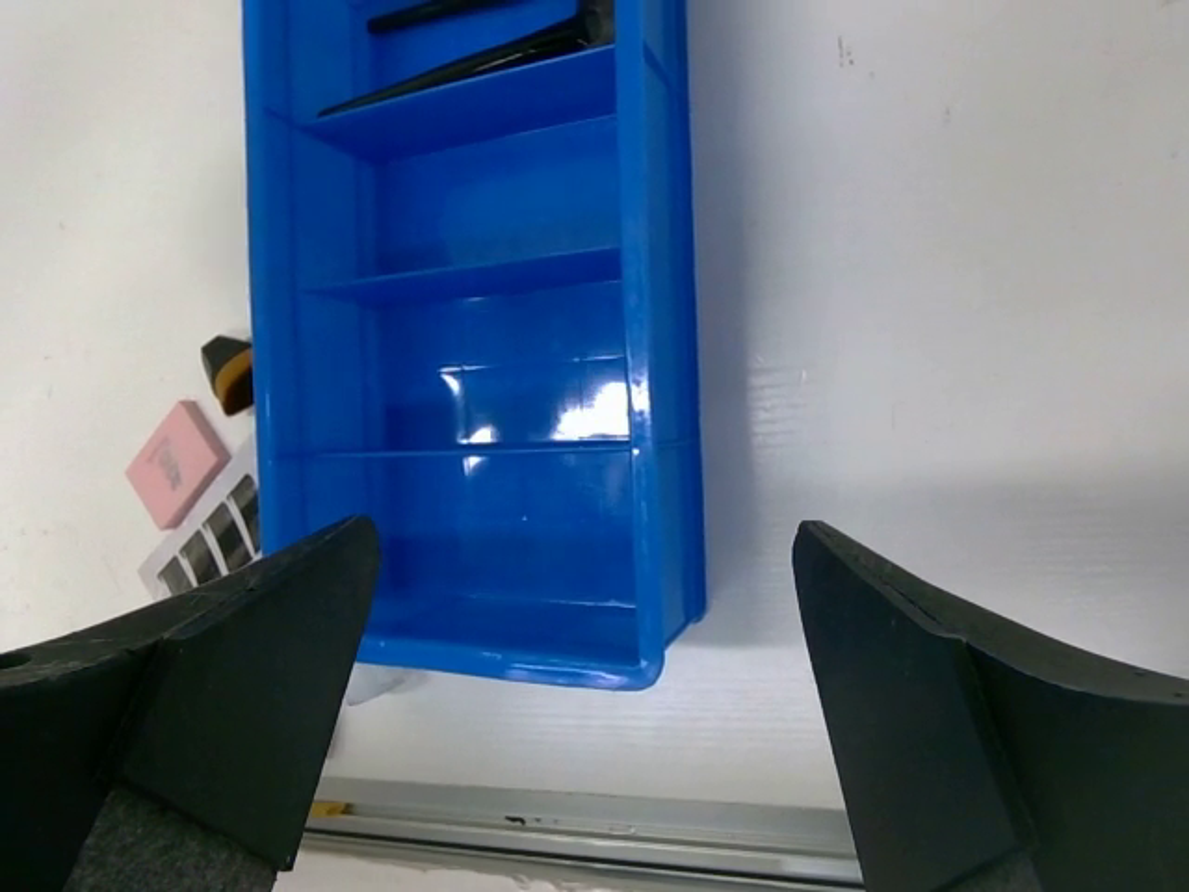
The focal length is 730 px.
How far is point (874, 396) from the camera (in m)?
0.317
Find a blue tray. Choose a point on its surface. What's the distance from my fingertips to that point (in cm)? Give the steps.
Where the fingertips would meet: pixel (582, 534), depth ≈ 14.9 cm
Blue tray: pixel (476, 335), depth ≈ 38.5 cm
Ahead = object depth − fingertip depth = 38.5 − 14.9 = 23.6 cm
Right of the fingertips ≈ -6.5 cm
Down from the fingertips ≈ -7.4 cm
Total distance = √(ahead² + right² + down²) = √(23.6² + (-6.5)² + (-7.4)²) = 25.6 cm
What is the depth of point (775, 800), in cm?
33.7
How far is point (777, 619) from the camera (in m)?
0.335
